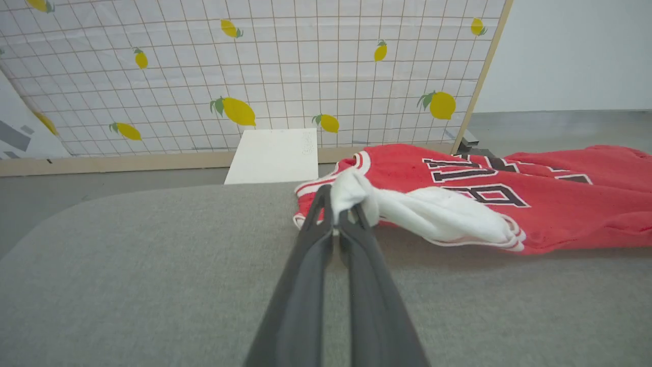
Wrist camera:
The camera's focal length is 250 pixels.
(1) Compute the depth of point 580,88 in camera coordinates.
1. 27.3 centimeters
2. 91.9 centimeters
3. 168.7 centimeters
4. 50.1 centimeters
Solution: 2
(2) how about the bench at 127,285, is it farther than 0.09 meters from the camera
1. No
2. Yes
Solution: 2
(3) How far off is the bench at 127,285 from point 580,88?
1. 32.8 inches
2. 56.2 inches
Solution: 2
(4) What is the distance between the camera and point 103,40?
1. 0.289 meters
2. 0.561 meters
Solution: 2
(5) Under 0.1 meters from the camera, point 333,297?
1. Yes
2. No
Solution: 2
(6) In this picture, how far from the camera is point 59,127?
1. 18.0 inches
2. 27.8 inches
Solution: 2
